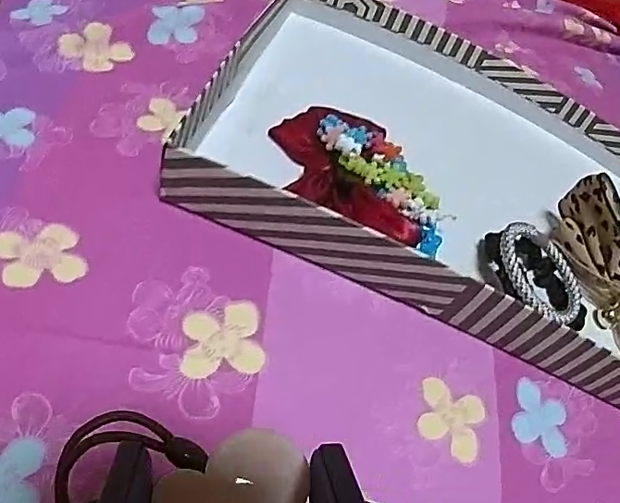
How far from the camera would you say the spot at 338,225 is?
The image puts the spot at 338,225 at a depth of 24.3 cm.
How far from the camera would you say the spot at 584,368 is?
The image puts the spot at 584,368 at a depth of 26.0 cm.
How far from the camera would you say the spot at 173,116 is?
The image puts the spot at 173,116 at a depth of 30.5 cm.
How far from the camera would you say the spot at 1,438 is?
The image puts the spot at 1,438 at a depth of 17.8 cm.
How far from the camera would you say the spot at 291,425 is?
The image puts the spot at 291,425 at a depth of 21.7 cm.
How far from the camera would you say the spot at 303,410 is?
The image puts the spot at 303,410 at a depth of 22.3 cm.
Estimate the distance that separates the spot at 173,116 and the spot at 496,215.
In the real scene, the spot at 173,116 and the spot at 496,215 are separated by 19.6 cm, point to point.
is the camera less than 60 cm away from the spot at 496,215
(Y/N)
Y
